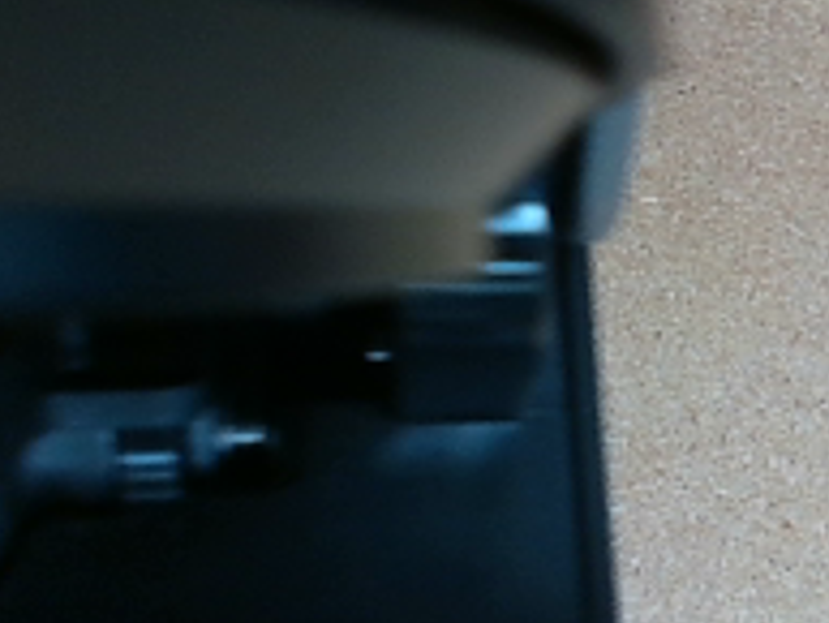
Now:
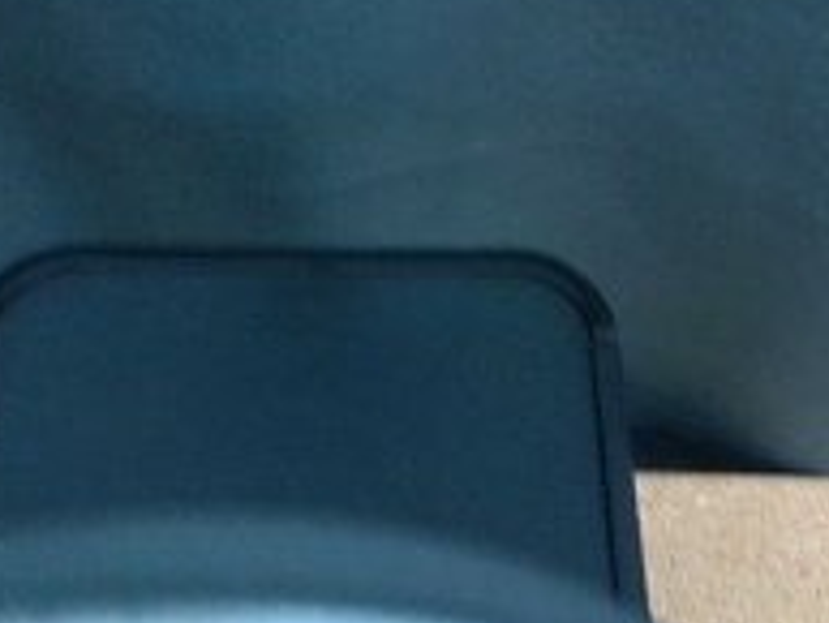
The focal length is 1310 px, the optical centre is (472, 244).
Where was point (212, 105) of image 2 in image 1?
out of view
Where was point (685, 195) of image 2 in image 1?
out of view
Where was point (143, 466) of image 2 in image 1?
out of view
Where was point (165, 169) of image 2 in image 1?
out of view
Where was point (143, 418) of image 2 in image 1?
out of view
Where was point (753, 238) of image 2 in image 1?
out of view
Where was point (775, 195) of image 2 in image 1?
out of view
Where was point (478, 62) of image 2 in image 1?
out of view
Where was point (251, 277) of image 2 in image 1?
out of view
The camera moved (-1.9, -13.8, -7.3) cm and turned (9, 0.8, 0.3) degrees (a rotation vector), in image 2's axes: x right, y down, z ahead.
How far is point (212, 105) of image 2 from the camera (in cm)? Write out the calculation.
In image 1: out of view, so can't triangulate
Depth ≈ 36.8 cm
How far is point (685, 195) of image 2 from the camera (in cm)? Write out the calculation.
In image 1: out of view, so can't triangulate
Depth ≈ 42.5 cm
